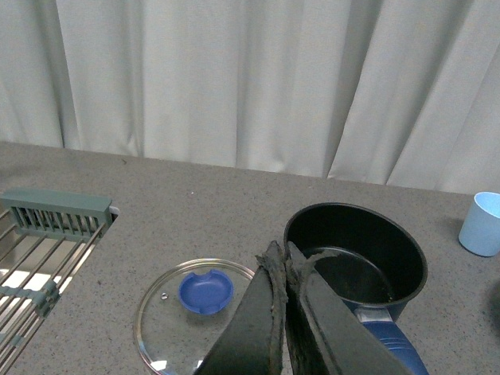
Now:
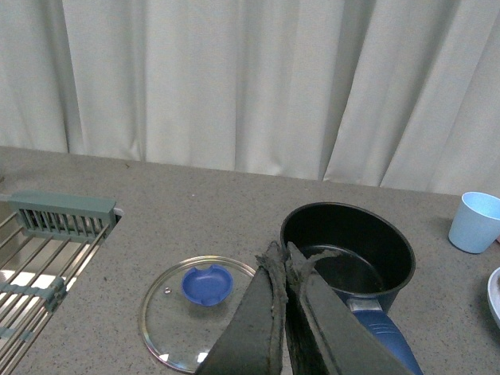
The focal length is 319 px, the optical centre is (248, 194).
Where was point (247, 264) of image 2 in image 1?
[248, 268]
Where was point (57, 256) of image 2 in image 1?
[52, 255]
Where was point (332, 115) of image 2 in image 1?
[338, 110]
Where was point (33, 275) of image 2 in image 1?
[27, 274]
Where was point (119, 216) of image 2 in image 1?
[115, 215]
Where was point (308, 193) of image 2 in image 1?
[312, 191]
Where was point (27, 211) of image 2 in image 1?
[19, 209]
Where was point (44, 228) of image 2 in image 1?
[38, 226]
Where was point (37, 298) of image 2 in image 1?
[30, 300]
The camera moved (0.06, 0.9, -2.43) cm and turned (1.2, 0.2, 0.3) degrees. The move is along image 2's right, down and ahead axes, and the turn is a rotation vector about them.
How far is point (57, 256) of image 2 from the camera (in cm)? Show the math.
Same point in image 1: (52, 255)
Lens distortion: small
With the camera's turn undone = (52, 255) rotated by (-1.2, -0.2, -0.3) degrees = (50, 263)
Parallax in x = 50 − 57 = -7 px, too small to triangulate
Depth ≈ 57.2 cm
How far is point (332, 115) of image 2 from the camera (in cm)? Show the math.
Same point in image 1: (338, 110)
Lens distortion: small
With the camera's turn undone = (338, 110) rotated by (-1.2, -0.2, -0.3) degrees = (336, 117)
Parallax in x = 336 − 332 = 4 px, too small to triangulate
Depth ≈ 62.6 cm
